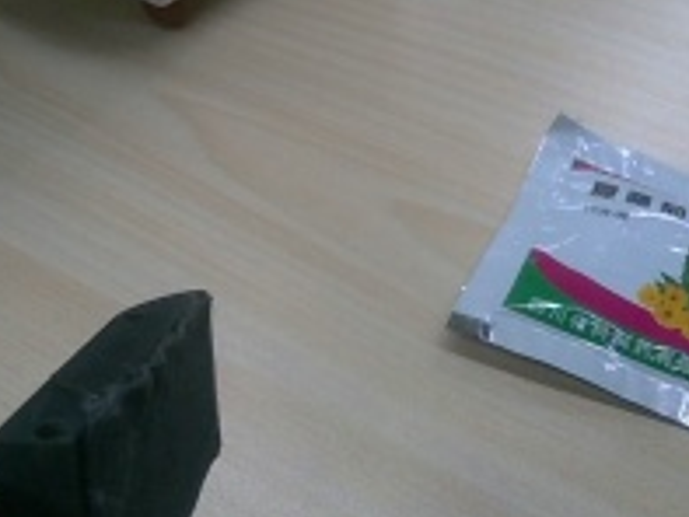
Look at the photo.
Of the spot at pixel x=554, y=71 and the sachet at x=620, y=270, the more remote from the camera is the spot at pixel x=554, y=71.
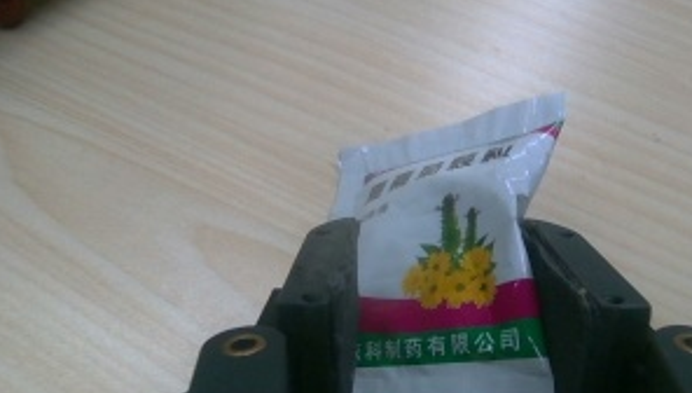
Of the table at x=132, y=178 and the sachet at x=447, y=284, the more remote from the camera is the table.
